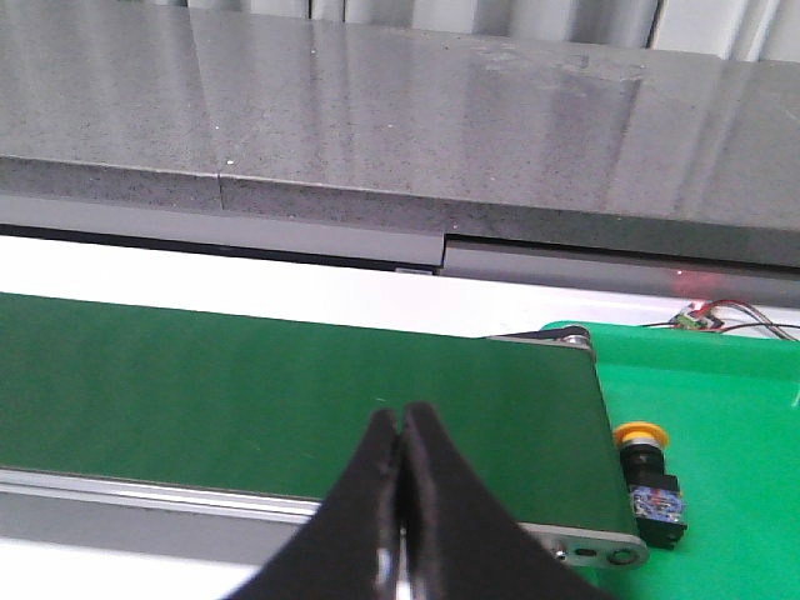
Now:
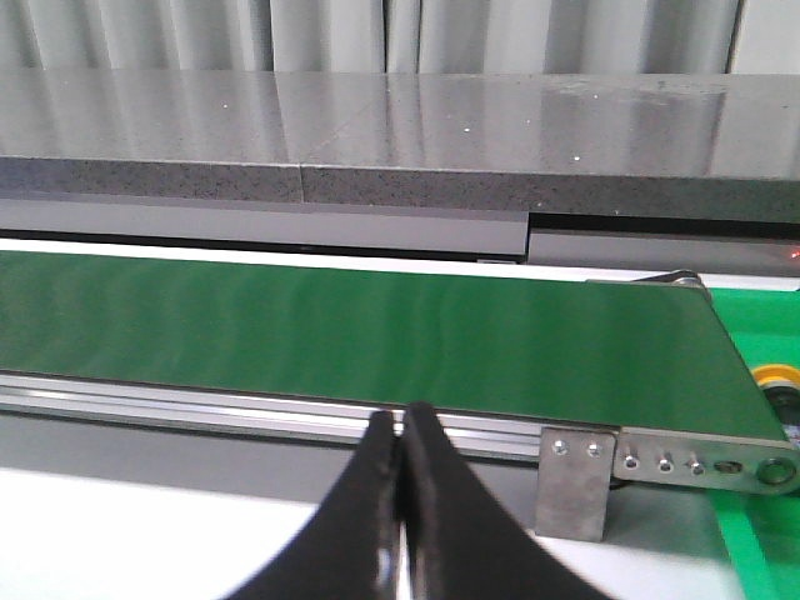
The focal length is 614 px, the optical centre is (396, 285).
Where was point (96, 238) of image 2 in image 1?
[0, 229]
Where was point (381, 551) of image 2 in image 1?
on the gripper
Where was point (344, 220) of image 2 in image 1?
[264, 227]
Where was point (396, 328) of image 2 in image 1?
[311, 398]
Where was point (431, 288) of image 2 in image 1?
[346, 344]
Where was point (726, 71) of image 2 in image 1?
[649, 43]
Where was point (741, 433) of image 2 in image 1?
[597, 525]
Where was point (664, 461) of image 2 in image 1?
hidden
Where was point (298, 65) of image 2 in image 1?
[215, 1]
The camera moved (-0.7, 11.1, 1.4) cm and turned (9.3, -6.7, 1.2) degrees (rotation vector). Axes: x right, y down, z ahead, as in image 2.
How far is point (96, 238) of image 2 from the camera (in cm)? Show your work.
In image 1: (0, 229)
Lens distortion: small
With the camera's turn undone = (0, 229) rotated by (-9.3, 6.7, -1.2) degrees = (95, 336)
Shift in y = 336 − 238 = 98 px
Pixels from centre = 336 − 285 = 51 px
Depth = (focal length × move down − pixels from centre × move ahead) ÷ shift = (614 × 11.1 − 51 × 1.4) ÷ 98 = (6815.4 − 71.4) ÷ 98 = 6744 ÷ 98 = 68.8 cm
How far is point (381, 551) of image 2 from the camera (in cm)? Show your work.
In image 1: it moves with the camera, so can't triangulate
Depth ≈ 6.9 cm
